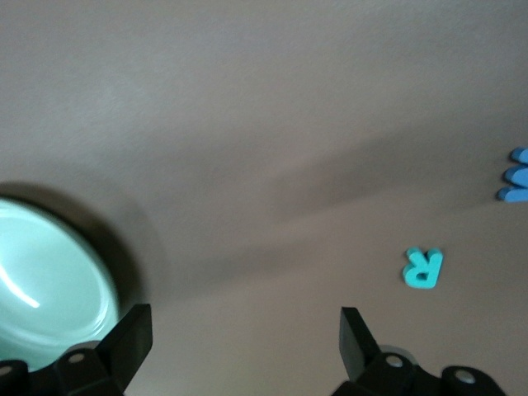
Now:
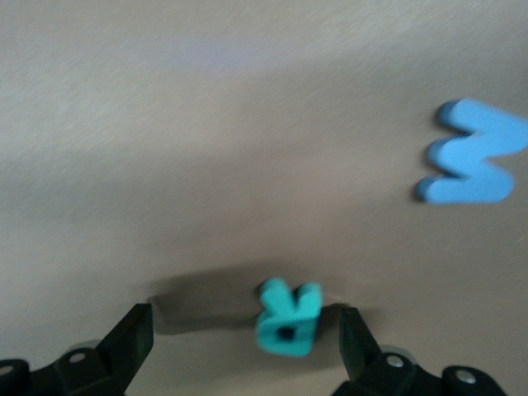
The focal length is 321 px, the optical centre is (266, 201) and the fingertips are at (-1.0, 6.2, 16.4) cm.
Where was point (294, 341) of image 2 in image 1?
[427, 280]
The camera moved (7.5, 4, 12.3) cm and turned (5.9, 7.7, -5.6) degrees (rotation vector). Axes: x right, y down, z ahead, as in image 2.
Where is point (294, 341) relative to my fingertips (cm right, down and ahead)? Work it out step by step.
In image 1: (427, 280)
Lens distortion: small
Without the rotation = (427, 280) rotated by (-5.9, -7.7, 5.6) degrees = (371, 324)
Parallax in x = 371 - 294 = 77 px
Pixels from centre = 371 - 266 = 105 px
Depth = (focal length · move right - pixels from centre · move ahead) / parallax = (321 · 7.5 - 105 · 12.3) / 77 = (2407.5 - 1291.5) / 77 = 1116 / 77 = 14.5 cm
Right of the camera = (x - centre x) · depth / focal length = (294 - 266) · 14.5 / 321 = 1.3 cm
Down from the camera = (y - centre y) · depth / focal length = (341 - 201) · 14.5 / 321 = 6.3 cm
From the fingertips = (right, down, depth) - fingertips = (1.3, 6.3, 14.5) - (-1.0, 6.2, 16.4) = (2.3, 0.1, -1.9) cm
Between the fingers? maybe
